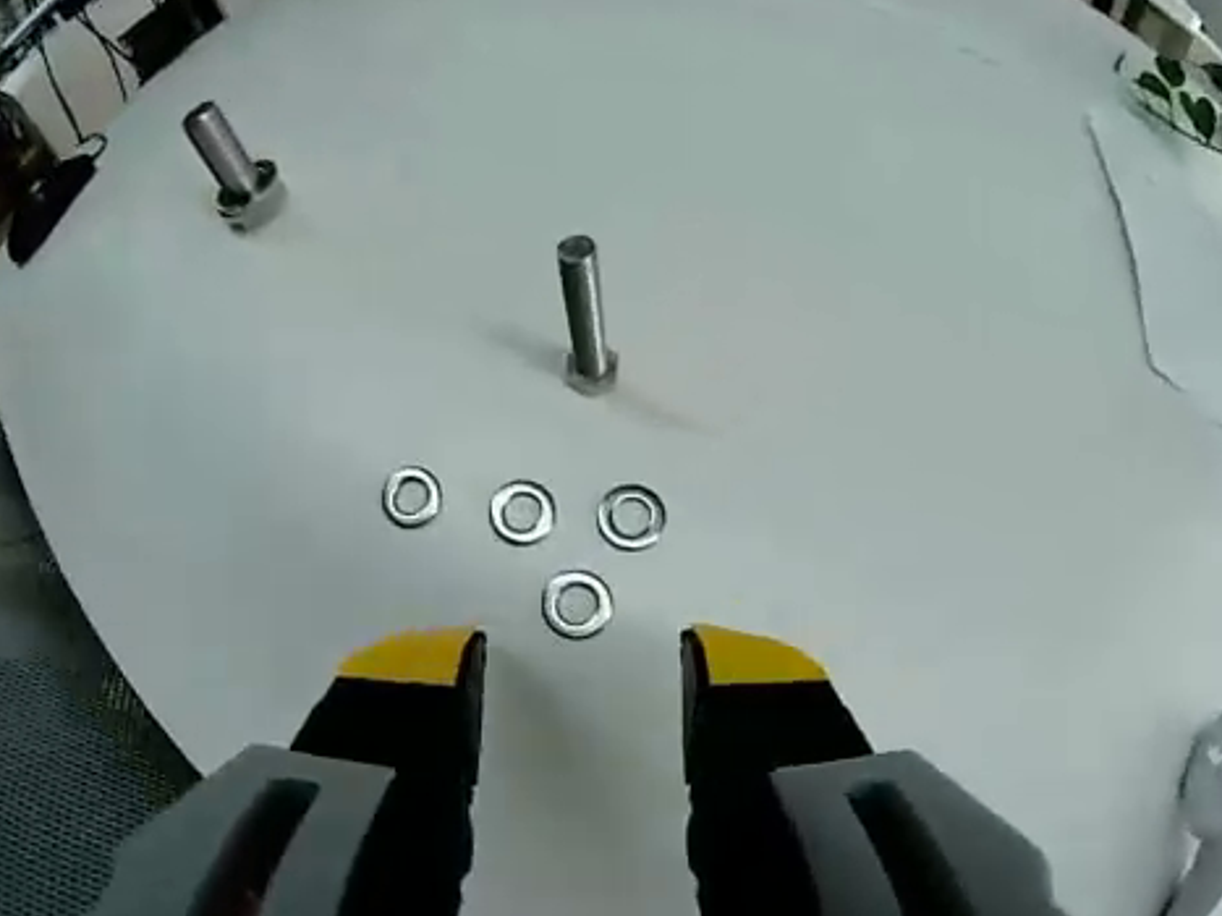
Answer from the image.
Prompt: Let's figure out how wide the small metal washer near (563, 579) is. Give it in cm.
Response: It's about 1.9 cm across.

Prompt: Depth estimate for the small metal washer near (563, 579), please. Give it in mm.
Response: That's 148 mm.

